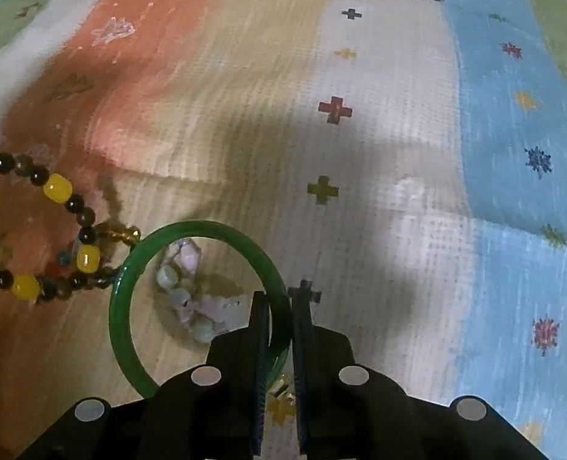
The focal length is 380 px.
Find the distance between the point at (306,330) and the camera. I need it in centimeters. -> 9.8 cm
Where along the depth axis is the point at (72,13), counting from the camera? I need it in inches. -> 10.3 in
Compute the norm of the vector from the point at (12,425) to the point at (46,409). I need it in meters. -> 0.027 m
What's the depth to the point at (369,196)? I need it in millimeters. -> 192 mm
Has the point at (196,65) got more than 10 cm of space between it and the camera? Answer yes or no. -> yes
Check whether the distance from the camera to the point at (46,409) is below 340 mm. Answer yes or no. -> yes
